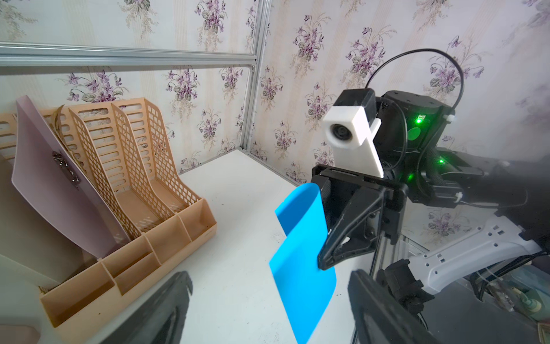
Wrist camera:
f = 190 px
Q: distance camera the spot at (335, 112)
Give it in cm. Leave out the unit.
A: 17
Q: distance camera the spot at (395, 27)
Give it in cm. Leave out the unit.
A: 58
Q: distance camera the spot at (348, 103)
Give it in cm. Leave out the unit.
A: 17
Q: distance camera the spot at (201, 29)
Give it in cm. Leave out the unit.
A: 60
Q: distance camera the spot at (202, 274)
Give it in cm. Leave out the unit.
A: 48
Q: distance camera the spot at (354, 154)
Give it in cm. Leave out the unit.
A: 20
